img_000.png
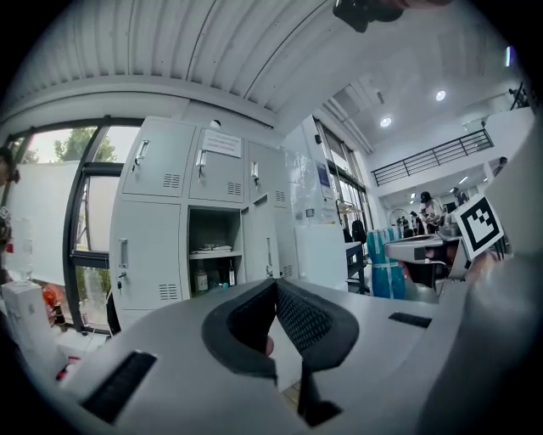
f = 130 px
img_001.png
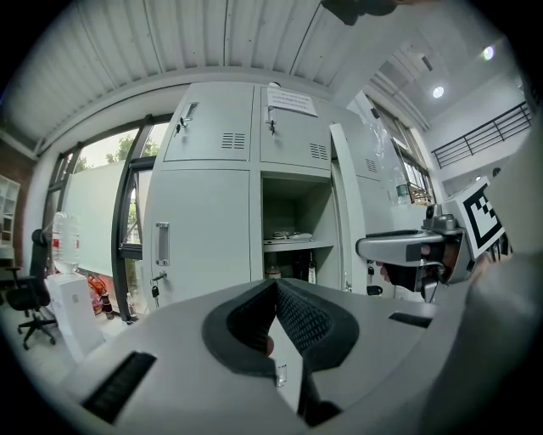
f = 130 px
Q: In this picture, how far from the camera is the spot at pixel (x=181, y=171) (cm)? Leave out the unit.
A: 29.5
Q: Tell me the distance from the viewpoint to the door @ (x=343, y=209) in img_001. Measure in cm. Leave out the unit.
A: 37.6
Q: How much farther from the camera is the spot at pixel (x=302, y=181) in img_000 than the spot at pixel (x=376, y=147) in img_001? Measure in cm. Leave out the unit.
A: 45.9
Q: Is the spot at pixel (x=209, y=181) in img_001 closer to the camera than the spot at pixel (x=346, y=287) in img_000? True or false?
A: True
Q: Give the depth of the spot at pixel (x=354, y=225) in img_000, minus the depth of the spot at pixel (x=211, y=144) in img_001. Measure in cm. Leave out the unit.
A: 243.8
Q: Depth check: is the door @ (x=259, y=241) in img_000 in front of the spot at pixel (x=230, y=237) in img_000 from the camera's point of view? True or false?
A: True
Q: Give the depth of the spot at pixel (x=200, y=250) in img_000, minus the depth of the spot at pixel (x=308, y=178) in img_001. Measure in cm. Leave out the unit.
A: 15.0
